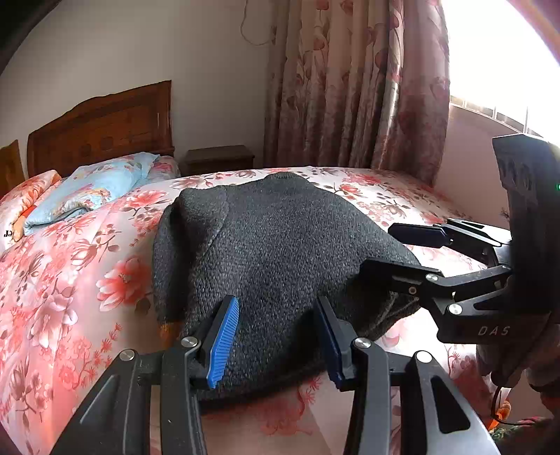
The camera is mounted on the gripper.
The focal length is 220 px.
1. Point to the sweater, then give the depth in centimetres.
x=277, y=252, 14.4 cm
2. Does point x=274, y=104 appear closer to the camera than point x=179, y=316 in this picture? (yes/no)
No
